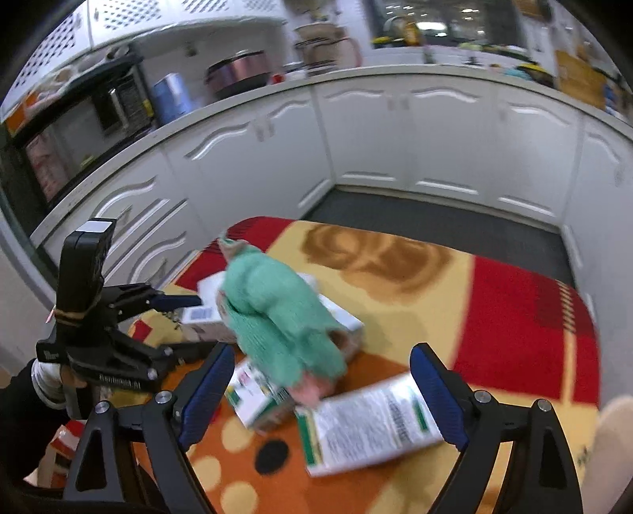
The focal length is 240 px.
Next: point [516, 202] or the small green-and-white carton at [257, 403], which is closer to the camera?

The small green-and-white carton at [257, 403].

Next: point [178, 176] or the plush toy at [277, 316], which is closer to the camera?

The plush toy at [277, 316].

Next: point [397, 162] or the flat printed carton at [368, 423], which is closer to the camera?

The flat printed carton at [368, 423].

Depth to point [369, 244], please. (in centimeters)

29.8 cm.

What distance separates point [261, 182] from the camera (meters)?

0.954 m.

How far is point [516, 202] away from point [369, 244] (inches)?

46.0 in.

